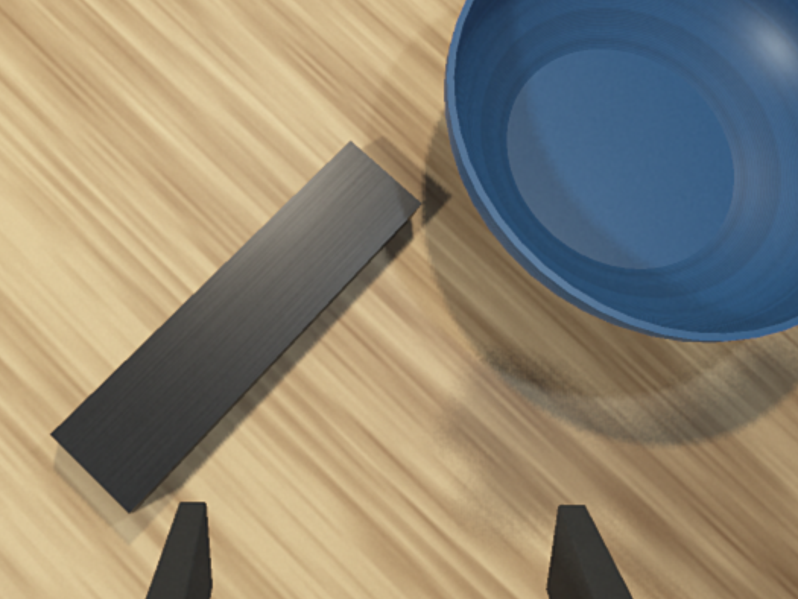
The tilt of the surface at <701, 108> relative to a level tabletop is 2 deg.
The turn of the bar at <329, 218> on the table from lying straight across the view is 49 deg.
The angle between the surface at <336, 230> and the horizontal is 0 deg.
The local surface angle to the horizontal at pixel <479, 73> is 42 deg.
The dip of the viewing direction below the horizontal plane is 71 deg.
